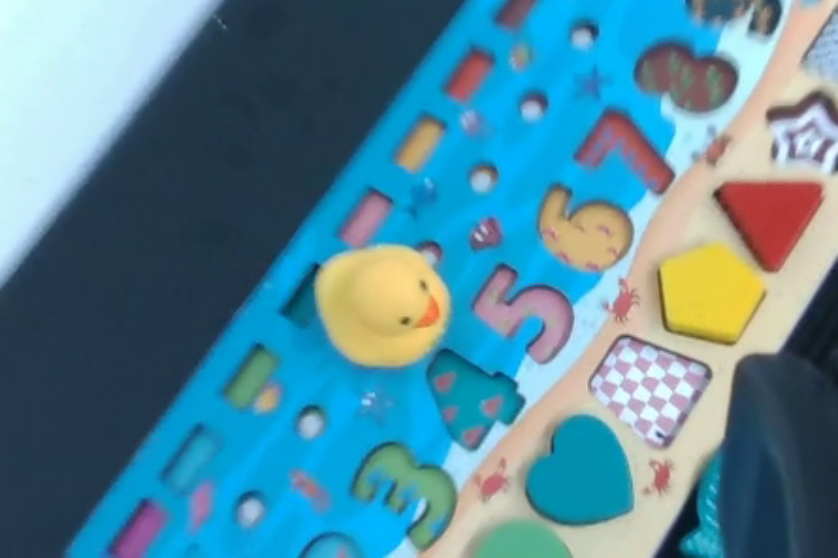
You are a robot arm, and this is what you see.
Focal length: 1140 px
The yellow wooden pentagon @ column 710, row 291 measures 3.3 centimeters across.
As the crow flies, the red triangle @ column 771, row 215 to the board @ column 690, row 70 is 7.0 centimeters.
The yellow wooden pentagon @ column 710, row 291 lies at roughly 38.9 centimeters from the camera.
